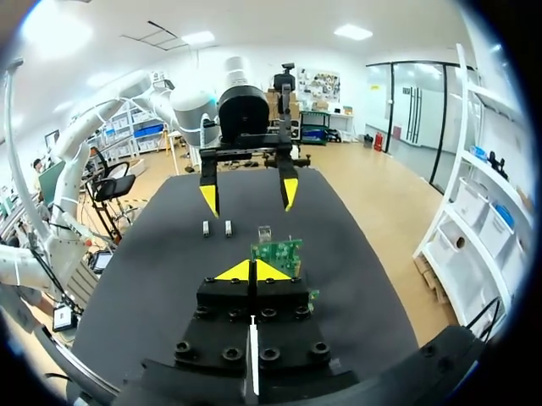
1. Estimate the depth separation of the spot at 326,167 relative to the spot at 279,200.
approximately 2.07 m
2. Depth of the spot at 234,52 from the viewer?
approximately 2.87 m
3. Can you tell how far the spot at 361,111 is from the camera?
approximately 3.77 m
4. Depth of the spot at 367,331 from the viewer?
approximately 0.20 m
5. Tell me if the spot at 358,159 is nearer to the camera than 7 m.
yes
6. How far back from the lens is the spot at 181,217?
approximately 0.50 m
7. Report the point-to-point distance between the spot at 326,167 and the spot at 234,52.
approximately 3.07 m
